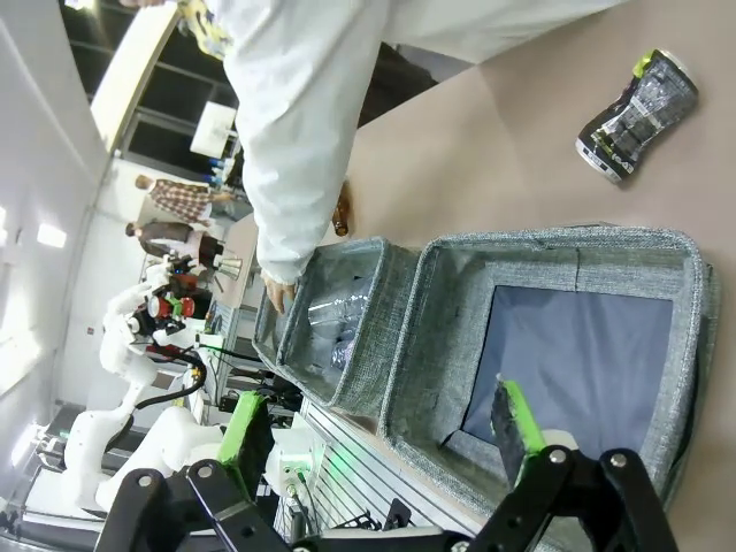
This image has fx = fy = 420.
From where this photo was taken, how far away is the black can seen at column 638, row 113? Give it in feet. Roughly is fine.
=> Somewhere near 1 ft.
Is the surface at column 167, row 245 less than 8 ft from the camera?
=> nope
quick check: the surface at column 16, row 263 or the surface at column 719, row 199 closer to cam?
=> the surface at column 719, row 199
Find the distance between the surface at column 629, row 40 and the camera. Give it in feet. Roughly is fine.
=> Approximately 1 ft.
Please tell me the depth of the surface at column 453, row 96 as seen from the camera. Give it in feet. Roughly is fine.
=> About 2 ft from the camera.
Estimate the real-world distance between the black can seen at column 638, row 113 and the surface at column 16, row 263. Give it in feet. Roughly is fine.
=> My estimate is 13 ft.
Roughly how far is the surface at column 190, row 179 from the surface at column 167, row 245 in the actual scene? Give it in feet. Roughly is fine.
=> I'd say 3 ft.
